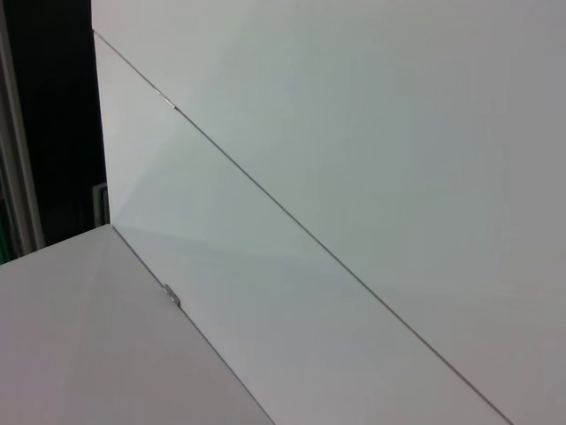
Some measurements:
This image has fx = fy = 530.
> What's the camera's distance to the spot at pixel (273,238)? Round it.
It's 24 inches away.
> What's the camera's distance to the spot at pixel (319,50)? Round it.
It's 18 inches away.
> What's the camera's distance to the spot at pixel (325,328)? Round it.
It's 24 inches away.
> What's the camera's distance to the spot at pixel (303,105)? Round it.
It's 20 inches away.
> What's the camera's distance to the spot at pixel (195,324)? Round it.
It's 35 inches away.
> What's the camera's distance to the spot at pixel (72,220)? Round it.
It's 113 inches away.
